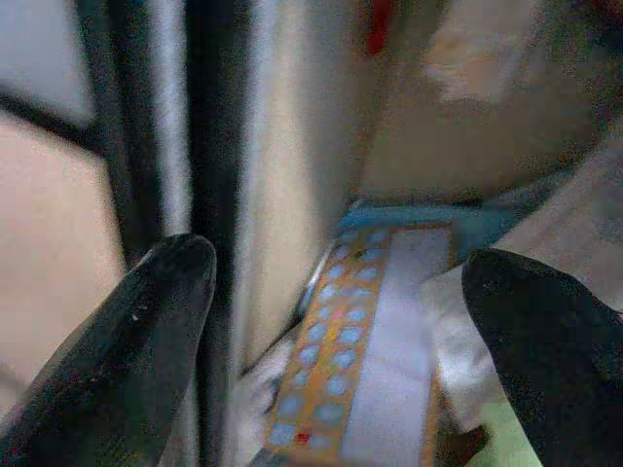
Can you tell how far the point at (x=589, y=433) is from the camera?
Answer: 0.061 m
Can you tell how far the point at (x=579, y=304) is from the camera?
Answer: 0.070 m
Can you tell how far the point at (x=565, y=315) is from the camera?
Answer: 0.068 m
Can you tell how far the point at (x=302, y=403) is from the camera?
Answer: 0.538 m
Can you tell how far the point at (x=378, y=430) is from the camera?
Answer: 0.487 m
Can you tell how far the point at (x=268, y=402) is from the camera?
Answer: 0.552 m
